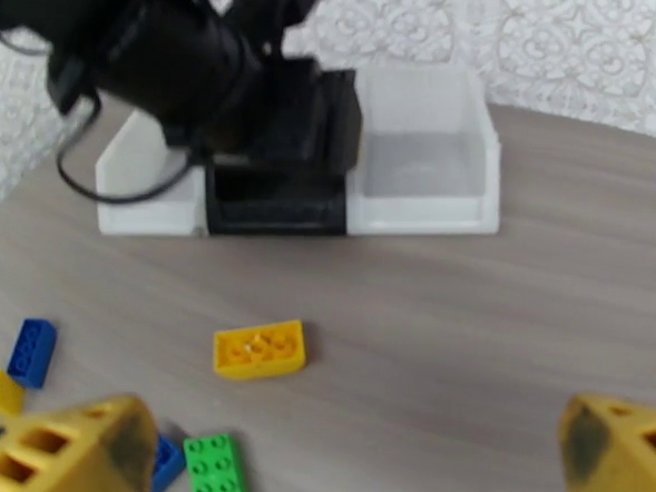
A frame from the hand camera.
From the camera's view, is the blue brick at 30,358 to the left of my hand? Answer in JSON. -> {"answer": true}
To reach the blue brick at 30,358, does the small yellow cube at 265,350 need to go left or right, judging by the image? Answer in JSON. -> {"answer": "left"}
